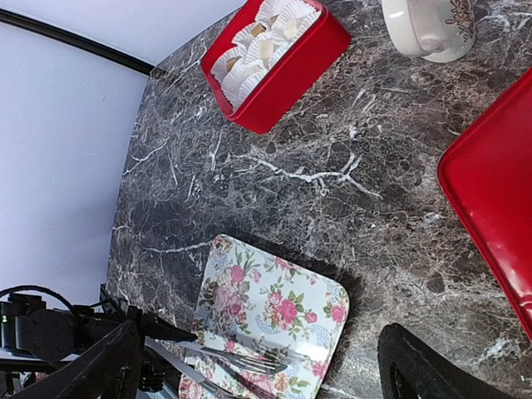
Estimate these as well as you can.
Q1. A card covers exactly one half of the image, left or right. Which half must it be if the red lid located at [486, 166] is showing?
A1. Left

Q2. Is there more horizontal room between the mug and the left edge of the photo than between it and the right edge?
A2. Yes

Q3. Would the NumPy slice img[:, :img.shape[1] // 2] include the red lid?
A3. No

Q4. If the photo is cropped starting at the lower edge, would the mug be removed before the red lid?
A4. No

